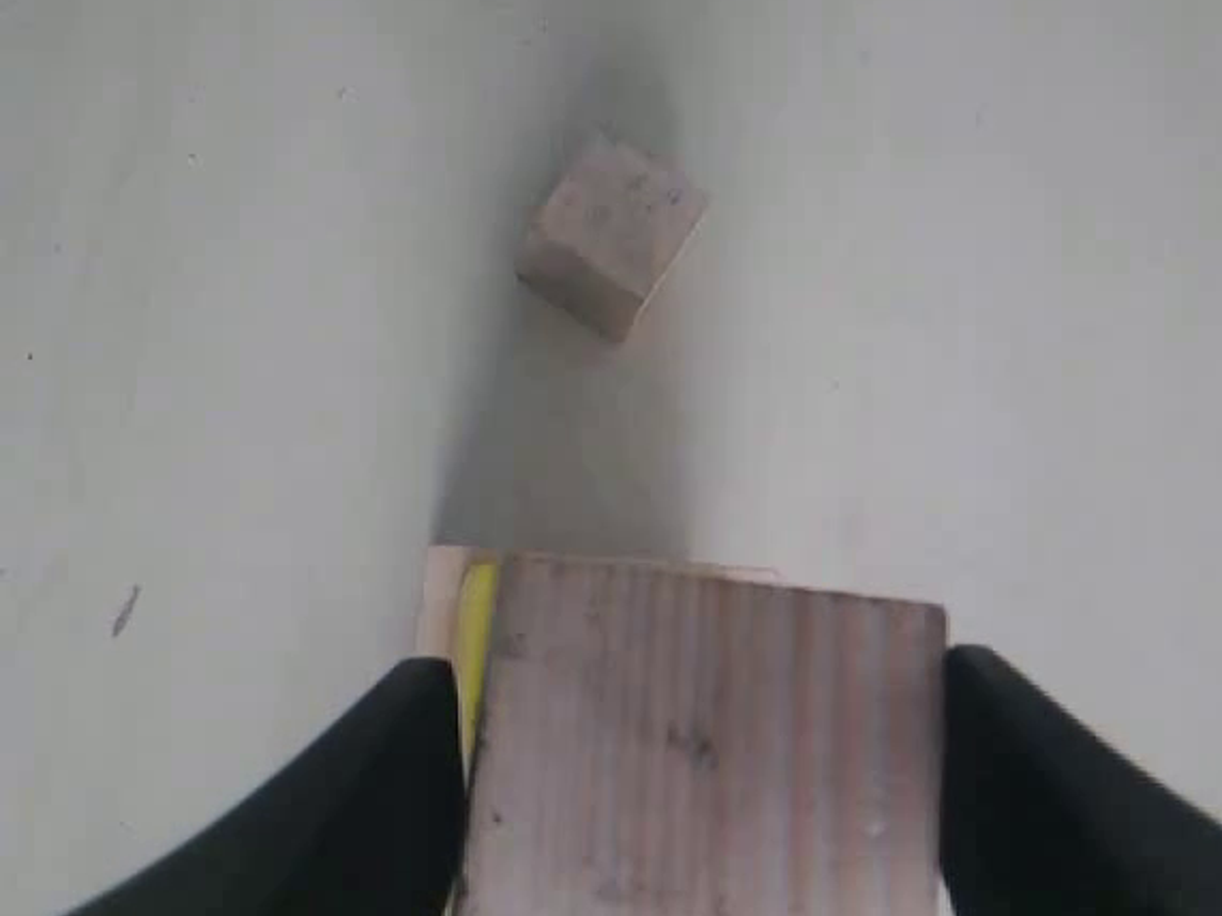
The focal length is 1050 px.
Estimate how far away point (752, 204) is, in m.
0.362
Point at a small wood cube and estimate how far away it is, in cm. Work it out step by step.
Pixel: (602, 245)
Edges: (562, 307), (653, 162)
Size in pixels = sqrt((653 - 562)^2 + (307 - 162)^2) = 171 px
True size ≈ 5.2 cm
Depth = focal length * true size / size in pixels = 1050 * 5.2 / 171 = 31.9 cm
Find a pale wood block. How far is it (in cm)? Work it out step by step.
Pixel: (711, 756)
Edges: (476, 772), (935, 807)
Size in pixels = sqrt((935 - 476)^2 + (807 - 772)^2) = 460 px
True size ≈ 4.5 cm
Depth = focal length * true size / size in pixels = 1050 * 4.5 / 460 = 10.3 cm
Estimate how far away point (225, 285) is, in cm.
31.3
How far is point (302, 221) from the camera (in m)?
0.323
